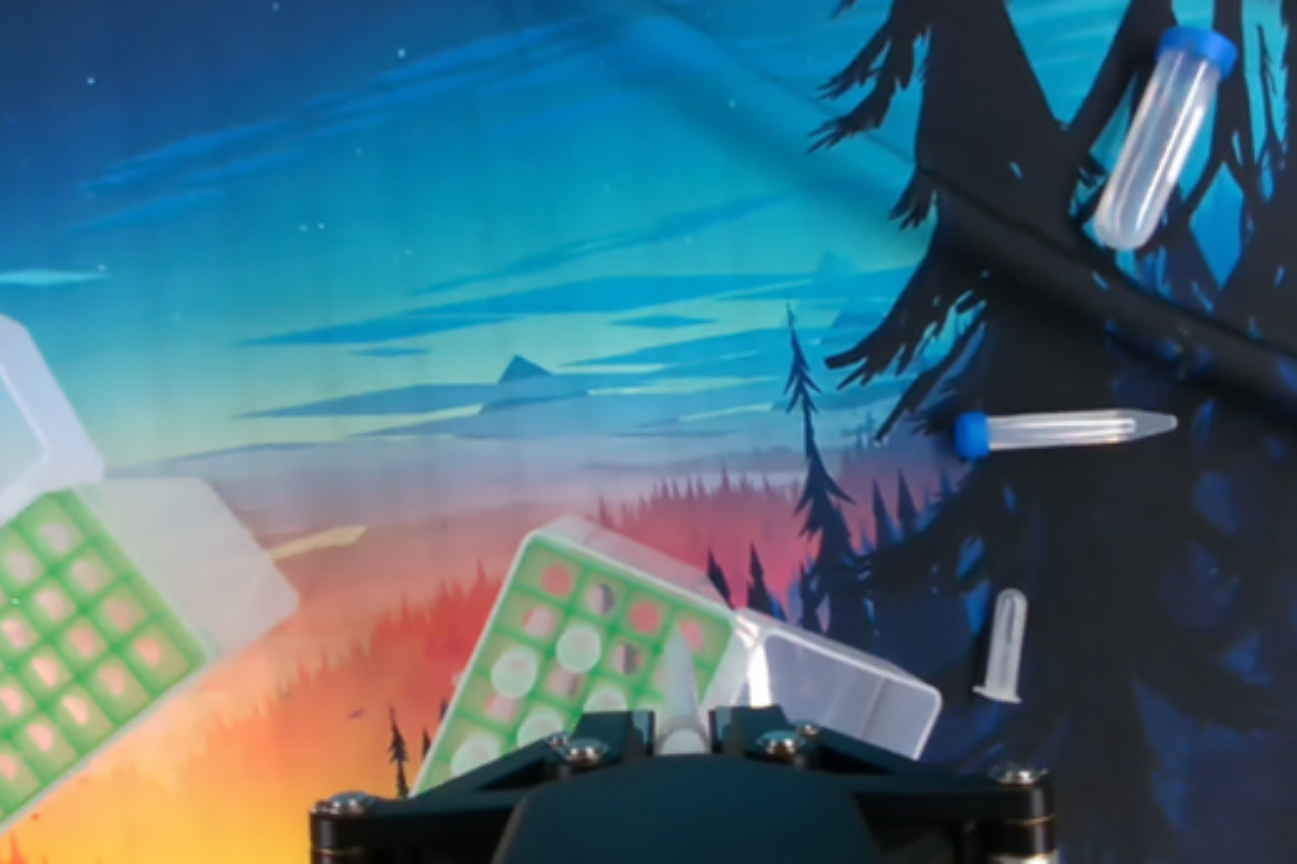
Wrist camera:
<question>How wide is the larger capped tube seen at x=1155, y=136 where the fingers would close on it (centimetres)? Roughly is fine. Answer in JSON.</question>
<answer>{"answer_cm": 3}</answer>
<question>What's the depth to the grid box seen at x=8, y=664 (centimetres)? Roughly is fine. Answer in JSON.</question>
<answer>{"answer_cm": 41}</answer>
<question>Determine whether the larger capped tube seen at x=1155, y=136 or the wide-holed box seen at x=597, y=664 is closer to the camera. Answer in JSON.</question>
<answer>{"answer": "wide-holed box"}</answer>
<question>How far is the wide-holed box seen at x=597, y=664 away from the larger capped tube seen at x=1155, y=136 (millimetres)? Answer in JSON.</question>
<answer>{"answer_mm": 363}</answer>
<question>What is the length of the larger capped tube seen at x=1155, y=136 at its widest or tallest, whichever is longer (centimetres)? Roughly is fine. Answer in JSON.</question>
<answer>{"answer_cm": 11}</answer>
